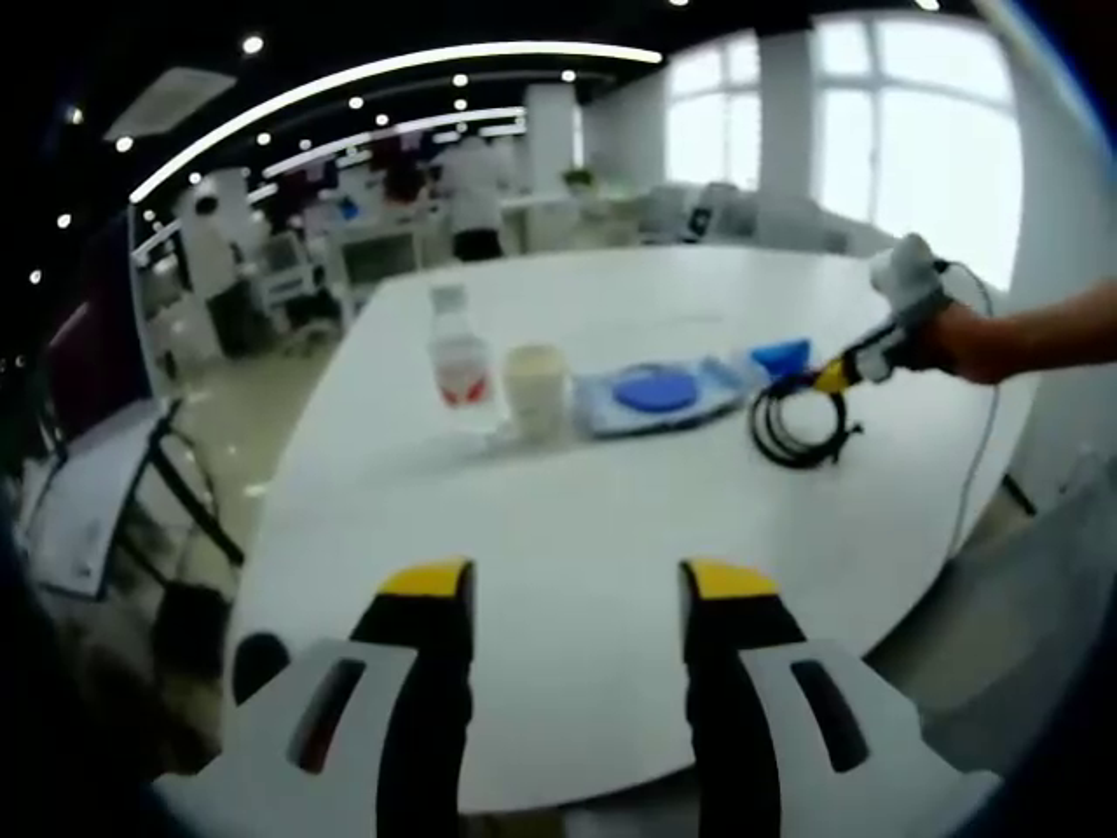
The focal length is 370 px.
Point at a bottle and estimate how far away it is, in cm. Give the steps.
Position in the image: (459, 350)
Opposite edges: (434, 364), (489, 355)
Size in pixels = √((489 − 434)² + (364 − 355)²) = 56 px
Real size ≈ 5.1 cm
Depth = focal length × real size ÷ size in pixels = 370 × 5.1 ÷ 56 = 33.7 cm
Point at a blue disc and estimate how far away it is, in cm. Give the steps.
Position in the image: (650, 388)
Opposite edges: (613, 390), (697, 390)
Size in pixels = 697 − 613 = 84 px
Real size ≈ 10.3 cm
Depth = focal length × real size ÷ size in pixels = 370 × 10.3 ÷ 84 = 45.4 cm
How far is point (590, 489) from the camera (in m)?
0.331
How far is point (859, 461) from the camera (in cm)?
33.1
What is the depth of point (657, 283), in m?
0.817
